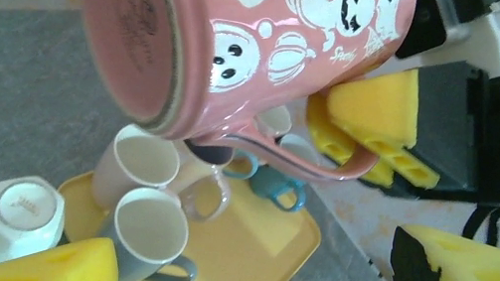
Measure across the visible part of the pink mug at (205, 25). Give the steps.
True span ≈ 13.1 cm
Edges: (83, 10), (396, 49)
Span in the image = √((396 - 83)² + (49 - 10)²) = 315 px
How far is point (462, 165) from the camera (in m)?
0.174
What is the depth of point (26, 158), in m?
0.466
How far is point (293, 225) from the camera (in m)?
0.671
